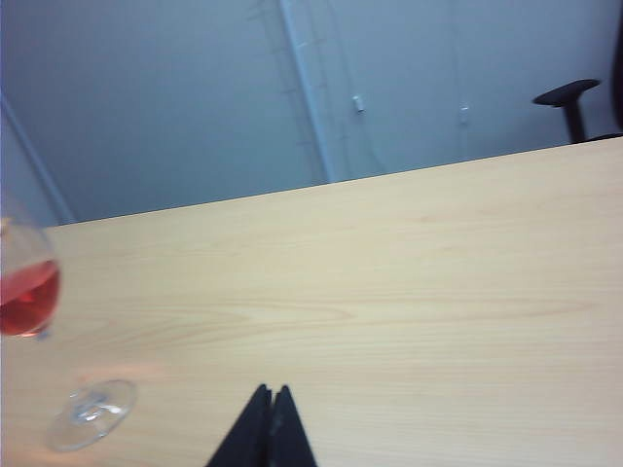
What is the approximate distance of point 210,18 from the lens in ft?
5.998

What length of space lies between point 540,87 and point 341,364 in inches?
63.38

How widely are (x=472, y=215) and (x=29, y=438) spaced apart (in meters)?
0.489

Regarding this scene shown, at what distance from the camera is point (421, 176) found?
2.225ft

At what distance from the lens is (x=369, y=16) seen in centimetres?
167.0

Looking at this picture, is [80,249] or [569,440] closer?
[569,440]

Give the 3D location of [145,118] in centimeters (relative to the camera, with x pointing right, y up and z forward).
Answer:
(-81.8, 54.4, 212.1)

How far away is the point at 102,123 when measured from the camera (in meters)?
2.201

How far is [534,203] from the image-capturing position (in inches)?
19.82

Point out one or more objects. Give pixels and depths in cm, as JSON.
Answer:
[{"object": "goblet", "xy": [27, 296], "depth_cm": 30.7}, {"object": "tabletop", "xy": [409, 282], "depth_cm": 43.1}]

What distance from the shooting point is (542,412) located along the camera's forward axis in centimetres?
26.9

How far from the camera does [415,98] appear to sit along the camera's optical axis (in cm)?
175.4

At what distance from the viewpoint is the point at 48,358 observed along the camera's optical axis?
0.485m

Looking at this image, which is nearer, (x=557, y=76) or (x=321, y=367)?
(x=321, y=367)

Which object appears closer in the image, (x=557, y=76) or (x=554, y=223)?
(x=554, y=223)

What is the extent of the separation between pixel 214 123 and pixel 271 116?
0.282 metres

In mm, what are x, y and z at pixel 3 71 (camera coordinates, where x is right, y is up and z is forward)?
(-1570, 804, 2210)

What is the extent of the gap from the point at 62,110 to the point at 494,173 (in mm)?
2283
